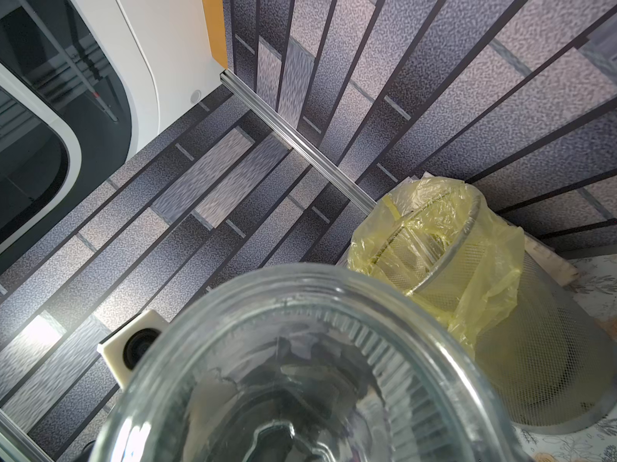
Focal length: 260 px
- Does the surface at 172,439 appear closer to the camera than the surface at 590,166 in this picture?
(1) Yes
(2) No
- 1
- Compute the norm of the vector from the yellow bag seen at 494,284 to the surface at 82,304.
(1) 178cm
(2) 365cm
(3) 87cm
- 3
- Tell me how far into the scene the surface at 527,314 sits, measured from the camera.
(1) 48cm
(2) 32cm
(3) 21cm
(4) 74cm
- 2
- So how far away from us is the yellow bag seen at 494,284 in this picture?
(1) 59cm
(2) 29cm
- 2
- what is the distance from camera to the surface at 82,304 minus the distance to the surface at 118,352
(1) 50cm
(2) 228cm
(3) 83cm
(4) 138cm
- 1
